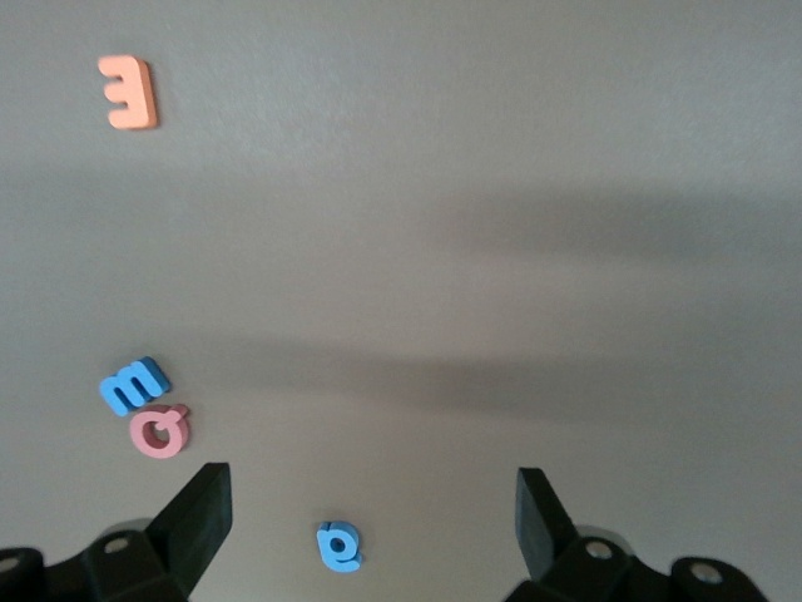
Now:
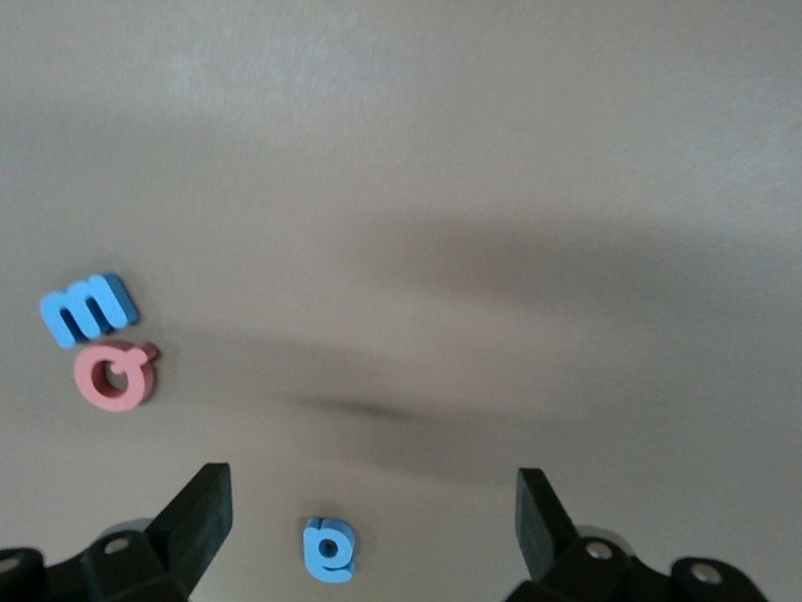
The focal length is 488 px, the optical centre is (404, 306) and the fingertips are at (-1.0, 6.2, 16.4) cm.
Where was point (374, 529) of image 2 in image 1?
[375, 527]
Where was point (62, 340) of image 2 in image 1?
[118, 410]
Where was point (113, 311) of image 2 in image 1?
[151, 385]
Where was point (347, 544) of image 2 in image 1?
[352, 541]
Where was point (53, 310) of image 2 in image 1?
[109, 389]
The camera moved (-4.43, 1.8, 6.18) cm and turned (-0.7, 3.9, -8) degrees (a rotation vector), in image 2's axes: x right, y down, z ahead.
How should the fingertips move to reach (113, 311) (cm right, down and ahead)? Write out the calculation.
Same point in image 1: (151, 385)
Lens distortion: small
Without the rotation = (151, 385) rotated by (0.7, -3.9, 8) degrees = (99, 342)
Shift in y = 342 - 311 = 31 px
Pixels from centre = 342 - 306 = 36 px
Depth = (focal length * move down - pixels from centre * move ahead) / shift = (488 * 1.8 - 36 * 6.18) / 31 = (878.4 - 222.48) / 31 = 655.92 / 31 = 21.2 cm
Right of the camera ~ -12.8 cm
Down from the camera ~ 0.2 cm
From the fingertips = (right, down, depth) - fingertips = (-12.8, 0.2, 21.2) - (-1.0, 6.2, 16.4) = (-11.8, -6.0, 4.8) cm
Between the fingers? no
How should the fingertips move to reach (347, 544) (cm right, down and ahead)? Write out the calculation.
Same point in image 1: (352, 541)
Lens distortion: small
Without the rotation = (352, 541) rotated by (0.7, -3.9, 8) degrees = (286, 525)
Shift in x = 286 - 347 = -61 px
Pixels from centre = 286 - 404 = -118 px
Depth = (focal length * move right - pixels from centre * move ahead) / shift = (488 * (-4.43) - (-118) * 6.18) / (-61) = (-2161.84 - (-729.24)) / (-61) = -1432.6 / (-61) = 23.5 cm
Right of the camera = (x - centre x) * depth / focal length = (347 - 404) * 23.5 / 488 = -2.7 cm
Down from the camera = (y - centre y) * depth / focal length = (544 - 306) * 23.5 / 488 = 11.5 cm
From the fingertips = (right, down, depth) - fingertips = (-2.7, 11.5, 23.5) - (-1.0, 6.2, 16.4) = (-1.7, 5.3, 7.1) cm
Between the fingers? no
